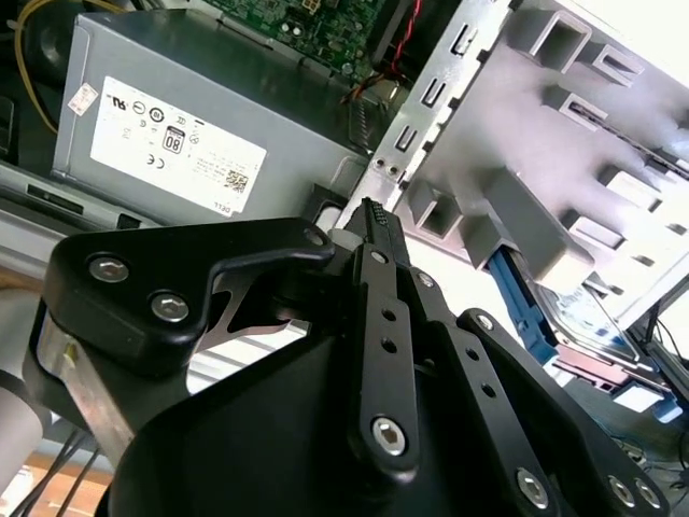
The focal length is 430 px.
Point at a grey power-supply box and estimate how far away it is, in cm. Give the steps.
Location: (192, 124)
Opposite edges: (65, 98), (359, 147)
Size in pixels = sqrt((359 - 65)**2 + (147 - 98)**2) = 298 px
Real size ~ 13.8 cm
Distance from the camera = focal length * real size / size in pixels = 430 * 13.8 / 298 = 19.9 cm
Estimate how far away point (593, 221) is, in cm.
38.0
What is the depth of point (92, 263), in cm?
7.7
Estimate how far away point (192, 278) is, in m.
0.08
